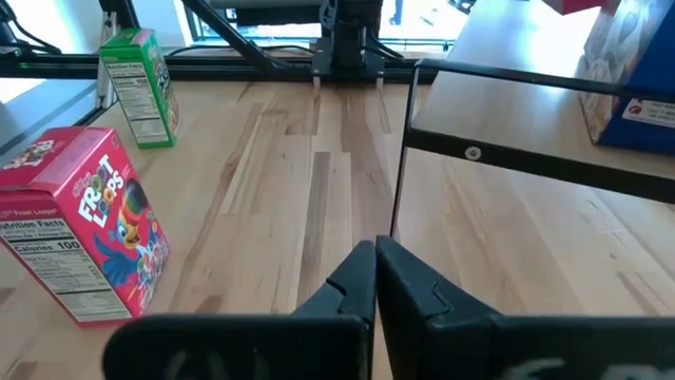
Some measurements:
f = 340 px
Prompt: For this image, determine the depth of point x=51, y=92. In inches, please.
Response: 21.6 inches.

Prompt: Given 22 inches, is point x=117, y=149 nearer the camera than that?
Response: Yep.

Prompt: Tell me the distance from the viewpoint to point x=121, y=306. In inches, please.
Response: 9.1 inches.

